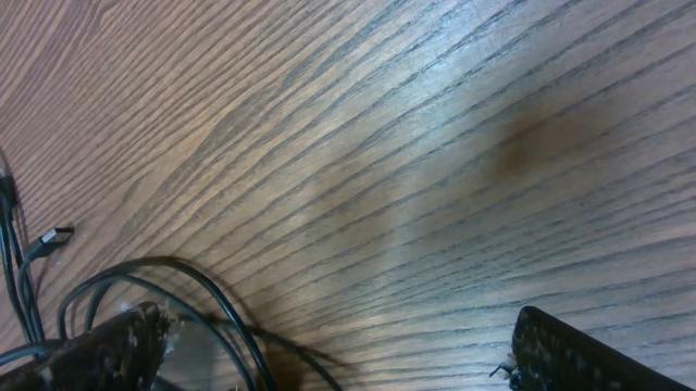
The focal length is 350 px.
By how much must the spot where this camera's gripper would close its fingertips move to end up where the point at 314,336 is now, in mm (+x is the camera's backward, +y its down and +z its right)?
(-93, 41, -16)

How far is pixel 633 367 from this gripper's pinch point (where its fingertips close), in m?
0.061

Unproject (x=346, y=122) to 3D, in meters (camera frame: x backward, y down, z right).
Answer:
(-0.152, -0.031, 0.001)

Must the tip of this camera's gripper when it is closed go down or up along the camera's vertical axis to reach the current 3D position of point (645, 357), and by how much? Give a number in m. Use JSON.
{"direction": "down", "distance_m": 0.027}

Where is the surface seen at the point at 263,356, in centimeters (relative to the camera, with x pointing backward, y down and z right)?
(-20.6, 9.5, -4.7)

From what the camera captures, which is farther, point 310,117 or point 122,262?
point 122,262

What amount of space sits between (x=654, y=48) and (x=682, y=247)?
67mm

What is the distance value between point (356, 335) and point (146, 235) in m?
0.142

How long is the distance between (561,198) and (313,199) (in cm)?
10.2

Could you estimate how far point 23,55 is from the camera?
21.9cm

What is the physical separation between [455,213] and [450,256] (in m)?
0.019

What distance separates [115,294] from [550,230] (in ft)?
0.883

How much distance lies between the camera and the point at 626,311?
5.11 inches

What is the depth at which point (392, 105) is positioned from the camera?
14.3 centimetres

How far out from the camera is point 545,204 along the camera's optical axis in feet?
0.430

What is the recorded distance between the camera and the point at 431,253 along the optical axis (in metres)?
0.152

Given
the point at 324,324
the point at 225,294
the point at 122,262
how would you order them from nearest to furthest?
the point at 324,324 → the point at 225,294 → the point at 122,262

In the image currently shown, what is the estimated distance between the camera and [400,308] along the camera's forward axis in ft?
0.540

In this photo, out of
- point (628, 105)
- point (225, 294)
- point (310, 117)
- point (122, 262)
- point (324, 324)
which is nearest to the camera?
point (628, 105)

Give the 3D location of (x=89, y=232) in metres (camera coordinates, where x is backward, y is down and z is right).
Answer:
(-0.238, 0.027, -0.174)

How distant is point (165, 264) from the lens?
0.214 metres

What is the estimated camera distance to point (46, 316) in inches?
11.29

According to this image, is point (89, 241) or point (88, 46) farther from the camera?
point (89, 241)

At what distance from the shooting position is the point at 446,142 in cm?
13.9

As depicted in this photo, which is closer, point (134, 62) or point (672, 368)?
point (672, 368)

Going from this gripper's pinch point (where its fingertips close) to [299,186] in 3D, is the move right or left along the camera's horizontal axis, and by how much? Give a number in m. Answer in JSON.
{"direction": "left", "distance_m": 0.021}

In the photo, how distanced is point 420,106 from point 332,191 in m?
0.054
